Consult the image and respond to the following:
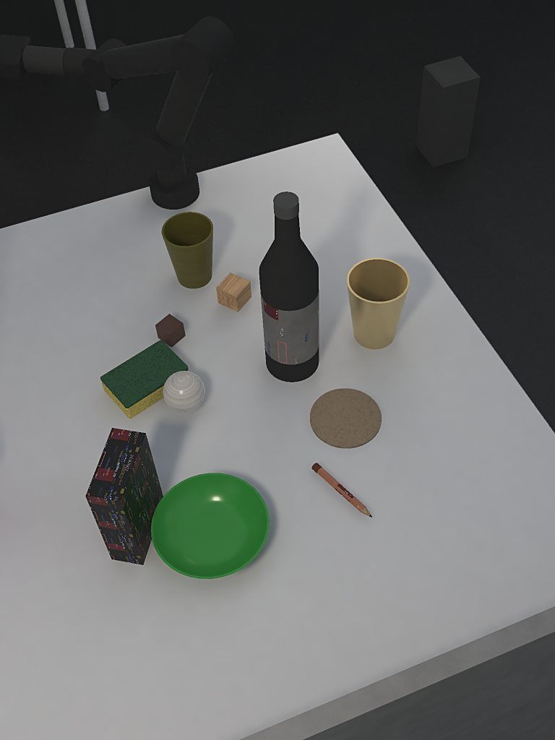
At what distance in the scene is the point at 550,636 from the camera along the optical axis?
2.583 feet

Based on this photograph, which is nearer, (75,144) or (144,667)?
(144,667)

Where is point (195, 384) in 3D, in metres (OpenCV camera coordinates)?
(-0.110, 0.020, 1.187)

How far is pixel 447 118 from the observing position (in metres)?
2.347

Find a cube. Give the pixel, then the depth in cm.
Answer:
[233, 292], 130.7 cm

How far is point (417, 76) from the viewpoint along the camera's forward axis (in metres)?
2.739

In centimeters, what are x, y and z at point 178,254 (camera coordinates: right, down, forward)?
(-14.6, -16.9, 129.8)

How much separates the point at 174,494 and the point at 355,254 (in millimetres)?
510

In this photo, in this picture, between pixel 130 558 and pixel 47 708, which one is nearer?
pixel 47 708

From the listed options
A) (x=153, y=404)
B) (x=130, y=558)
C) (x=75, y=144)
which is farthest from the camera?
(x=75, y=144)

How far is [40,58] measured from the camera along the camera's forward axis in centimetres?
150.7

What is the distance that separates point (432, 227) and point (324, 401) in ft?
4.028

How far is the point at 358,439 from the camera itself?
3.863 feet

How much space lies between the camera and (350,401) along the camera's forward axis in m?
1.217

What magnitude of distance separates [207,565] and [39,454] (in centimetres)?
28.8

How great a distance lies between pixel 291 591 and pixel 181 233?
579 mm

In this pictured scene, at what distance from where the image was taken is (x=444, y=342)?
1.280 m

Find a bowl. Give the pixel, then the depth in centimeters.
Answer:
[209, 525], 110.7 centimeters

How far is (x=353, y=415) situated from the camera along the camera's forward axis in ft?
3.942
